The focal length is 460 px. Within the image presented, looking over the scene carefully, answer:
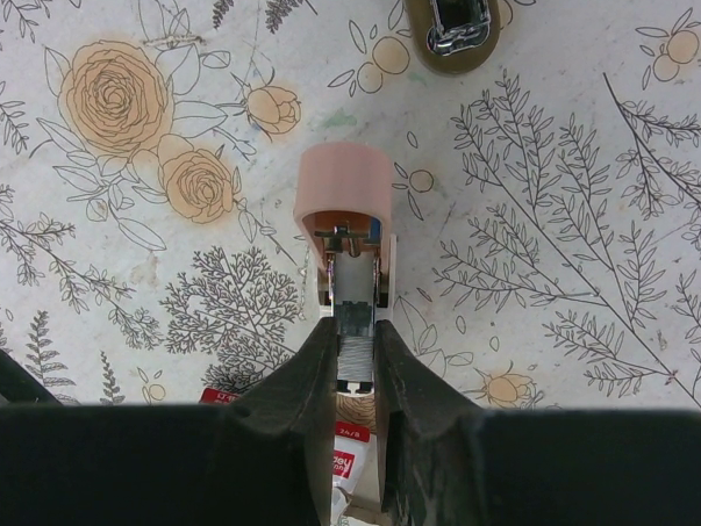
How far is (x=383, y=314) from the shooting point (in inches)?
6.20

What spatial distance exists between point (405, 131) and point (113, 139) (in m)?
0.106

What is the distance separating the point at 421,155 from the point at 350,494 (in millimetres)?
133

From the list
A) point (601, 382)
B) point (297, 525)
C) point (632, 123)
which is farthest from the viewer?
point (601, 382)

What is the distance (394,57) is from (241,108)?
0.183ft

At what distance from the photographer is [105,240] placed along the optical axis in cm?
17.8

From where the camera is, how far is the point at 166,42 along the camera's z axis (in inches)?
6.22

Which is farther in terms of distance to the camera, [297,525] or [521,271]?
[521,271]

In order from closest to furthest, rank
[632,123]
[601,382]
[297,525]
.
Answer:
[297,525] < [632,123] < [601,382]

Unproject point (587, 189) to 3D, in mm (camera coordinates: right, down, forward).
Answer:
(84, -26, 159)

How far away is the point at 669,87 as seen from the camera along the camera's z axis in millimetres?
149

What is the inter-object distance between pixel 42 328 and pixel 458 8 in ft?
0.649

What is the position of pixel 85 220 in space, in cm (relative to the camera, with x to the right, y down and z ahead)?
(-10.2, -1.7, 17.6)

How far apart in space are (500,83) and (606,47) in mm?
35

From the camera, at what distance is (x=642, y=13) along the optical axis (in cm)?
14.5

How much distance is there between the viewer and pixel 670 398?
0.176 meters

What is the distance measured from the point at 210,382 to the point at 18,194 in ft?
0.342

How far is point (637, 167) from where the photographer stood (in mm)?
156

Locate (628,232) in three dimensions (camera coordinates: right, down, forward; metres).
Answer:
(0.100, -0.011, 0.162)

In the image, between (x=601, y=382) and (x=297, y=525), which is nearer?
(x=297, y=525)

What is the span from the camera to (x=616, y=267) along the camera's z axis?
6.50 inches

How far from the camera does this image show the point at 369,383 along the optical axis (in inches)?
6.11

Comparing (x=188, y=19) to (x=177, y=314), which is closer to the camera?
(x=188, y=19)
